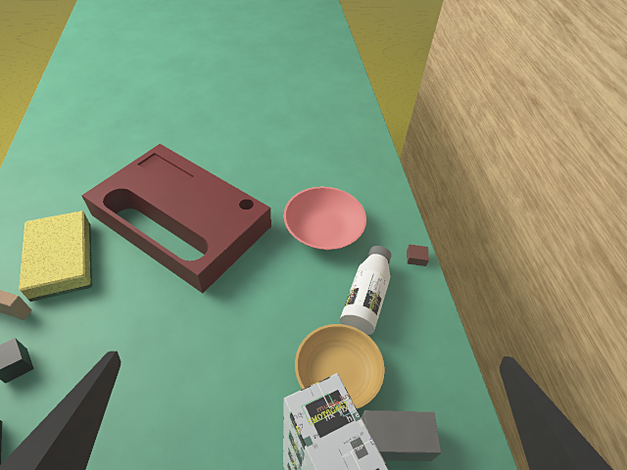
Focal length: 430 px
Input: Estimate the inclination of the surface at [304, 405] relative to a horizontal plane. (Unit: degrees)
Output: Around 0°
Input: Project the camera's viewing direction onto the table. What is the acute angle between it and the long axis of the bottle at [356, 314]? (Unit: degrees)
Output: Around 16°
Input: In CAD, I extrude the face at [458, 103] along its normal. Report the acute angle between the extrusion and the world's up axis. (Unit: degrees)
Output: Around 90°
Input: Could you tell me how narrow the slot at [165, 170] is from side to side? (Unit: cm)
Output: Around 3 centimetres
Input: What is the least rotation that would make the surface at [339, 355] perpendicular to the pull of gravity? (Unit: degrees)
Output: Around 0°
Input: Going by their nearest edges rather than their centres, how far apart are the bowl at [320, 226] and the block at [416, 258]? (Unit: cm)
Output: Around 7 centimetres
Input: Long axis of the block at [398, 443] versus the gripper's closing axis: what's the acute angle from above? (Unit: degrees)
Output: Around 0°
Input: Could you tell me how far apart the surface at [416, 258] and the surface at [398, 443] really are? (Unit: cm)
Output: Around 25 centimetres
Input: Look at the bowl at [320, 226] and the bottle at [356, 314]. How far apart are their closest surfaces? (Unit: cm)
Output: Around 2 centimetres
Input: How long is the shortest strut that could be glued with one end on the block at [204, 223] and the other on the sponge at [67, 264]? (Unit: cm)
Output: Around 1 centimetre
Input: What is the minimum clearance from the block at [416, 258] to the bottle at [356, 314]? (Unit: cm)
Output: Around 3 centimetres
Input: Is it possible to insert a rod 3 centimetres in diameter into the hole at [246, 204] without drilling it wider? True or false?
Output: False
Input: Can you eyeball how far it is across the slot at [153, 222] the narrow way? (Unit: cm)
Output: Around 4 centimetres
